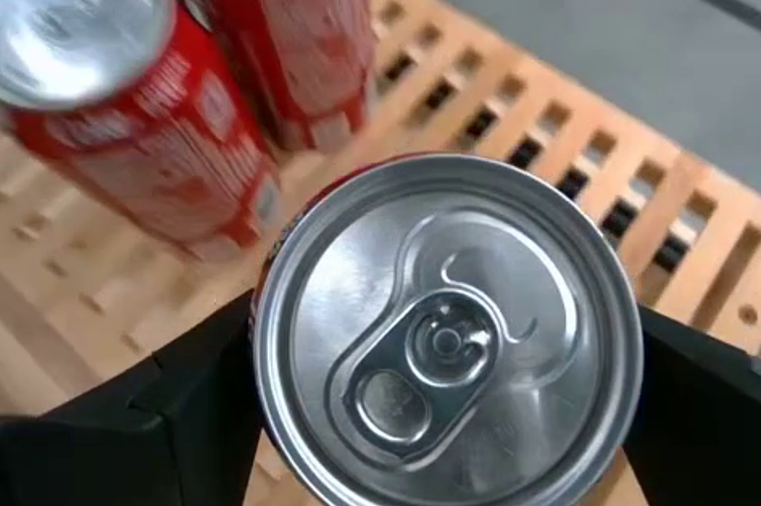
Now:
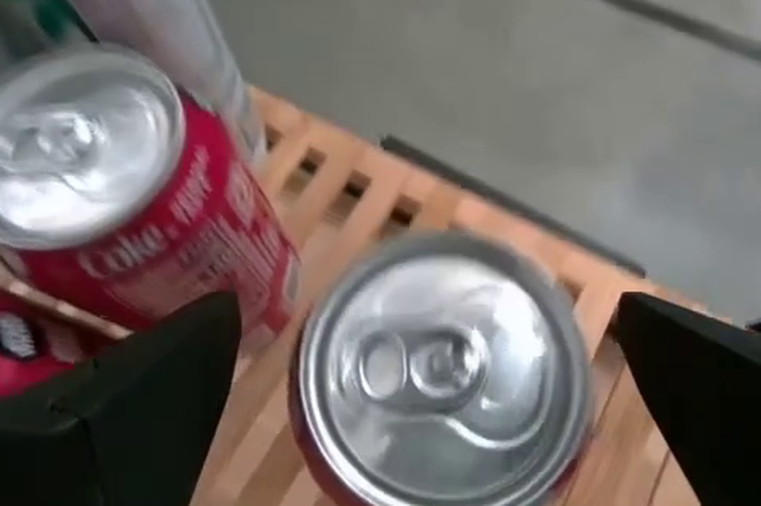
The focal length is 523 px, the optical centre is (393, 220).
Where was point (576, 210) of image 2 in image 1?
hidden
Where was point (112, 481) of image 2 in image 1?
on the gripper
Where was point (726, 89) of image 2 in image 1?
out of view
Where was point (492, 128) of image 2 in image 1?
hidden
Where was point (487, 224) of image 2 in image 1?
[545, 81]
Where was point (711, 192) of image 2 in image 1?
[743, 184]
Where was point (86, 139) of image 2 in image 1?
out of view
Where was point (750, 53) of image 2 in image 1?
out of view
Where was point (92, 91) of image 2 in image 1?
out of view
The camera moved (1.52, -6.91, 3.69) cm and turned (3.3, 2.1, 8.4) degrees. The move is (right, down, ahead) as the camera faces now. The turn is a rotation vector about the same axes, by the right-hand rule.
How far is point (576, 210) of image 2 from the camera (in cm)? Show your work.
In image 1: hidden, so can't triangulate
Depth: about 132.8 cm
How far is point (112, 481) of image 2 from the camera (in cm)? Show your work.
In image 1: it moves with the camera, so can't triangulate
Depth: about 6.4 cm
